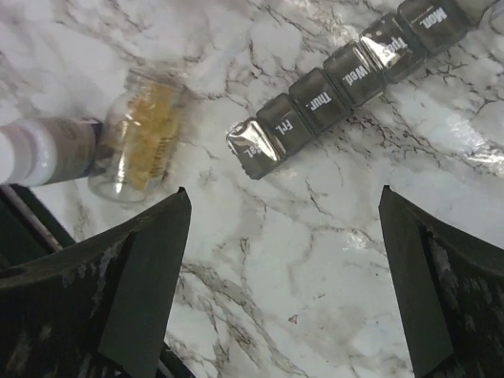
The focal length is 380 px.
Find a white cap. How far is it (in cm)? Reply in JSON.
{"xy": [11, 146], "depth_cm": 23.9}
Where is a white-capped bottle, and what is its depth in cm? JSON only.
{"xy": [41, 151], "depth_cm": 25.5}
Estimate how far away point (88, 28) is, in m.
0.319
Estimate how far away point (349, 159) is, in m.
0.269
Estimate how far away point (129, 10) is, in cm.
30.7
